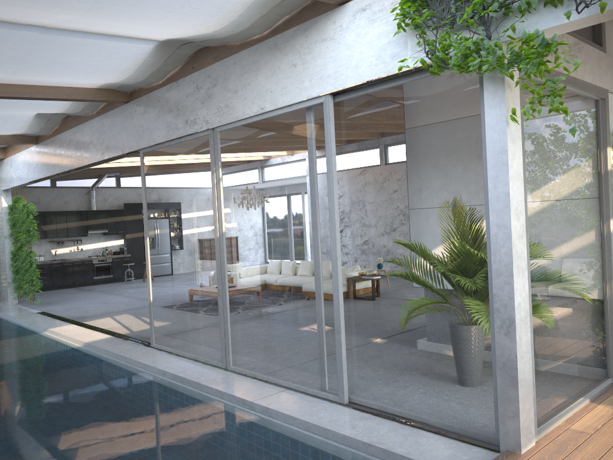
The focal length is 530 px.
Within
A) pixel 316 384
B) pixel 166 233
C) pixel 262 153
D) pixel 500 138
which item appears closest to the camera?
pixel 500 138

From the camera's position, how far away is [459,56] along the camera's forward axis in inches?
138

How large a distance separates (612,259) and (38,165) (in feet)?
32.9

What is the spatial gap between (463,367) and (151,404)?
3.01 meters

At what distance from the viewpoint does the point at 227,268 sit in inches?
233

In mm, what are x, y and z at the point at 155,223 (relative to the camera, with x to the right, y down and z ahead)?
(-2023, -92, 7104)

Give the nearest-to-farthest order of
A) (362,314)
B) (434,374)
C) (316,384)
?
1. (434,374)
2. (362,314)
3. (316,384)

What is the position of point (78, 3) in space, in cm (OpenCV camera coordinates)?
(-173, -172, 404)

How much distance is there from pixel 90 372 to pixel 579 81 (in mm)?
6039

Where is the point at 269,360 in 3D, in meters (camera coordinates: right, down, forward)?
(-0.38, 1.34, 5.45)

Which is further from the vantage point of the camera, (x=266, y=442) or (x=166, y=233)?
(x=166, y=233)

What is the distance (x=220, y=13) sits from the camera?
15.4 feet

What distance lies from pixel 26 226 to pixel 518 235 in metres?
11.3

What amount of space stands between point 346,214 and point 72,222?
13.5m

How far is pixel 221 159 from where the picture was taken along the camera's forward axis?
19.3ft

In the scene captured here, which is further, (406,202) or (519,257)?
(406,202)

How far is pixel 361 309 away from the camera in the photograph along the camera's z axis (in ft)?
15.1

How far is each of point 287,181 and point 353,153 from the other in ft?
2.64

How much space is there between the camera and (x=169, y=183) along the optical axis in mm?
6766

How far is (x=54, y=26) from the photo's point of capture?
4.93 m

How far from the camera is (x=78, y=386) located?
19.3 ft

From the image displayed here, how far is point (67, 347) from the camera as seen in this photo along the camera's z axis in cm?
789

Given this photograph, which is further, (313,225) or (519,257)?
(313,225)
